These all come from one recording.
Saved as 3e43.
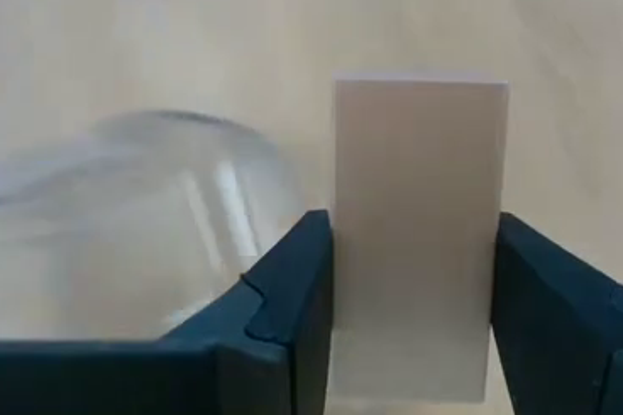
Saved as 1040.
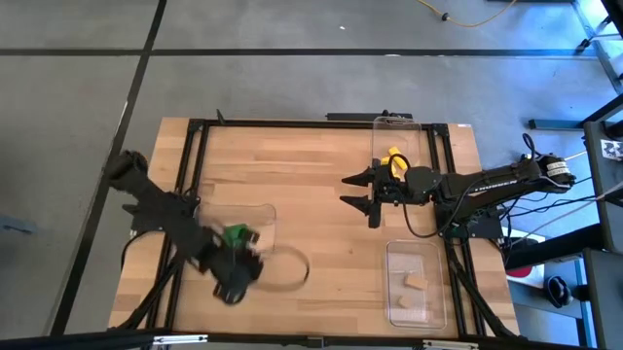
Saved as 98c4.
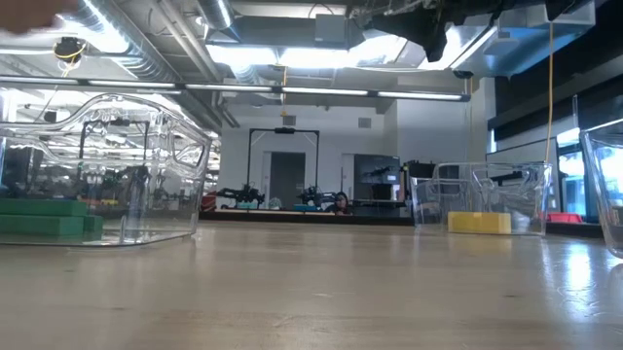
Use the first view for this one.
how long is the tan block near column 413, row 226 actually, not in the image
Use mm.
Around 57 mm.
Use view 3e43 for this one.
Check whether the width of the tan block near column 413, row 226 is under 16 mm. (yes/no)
No.
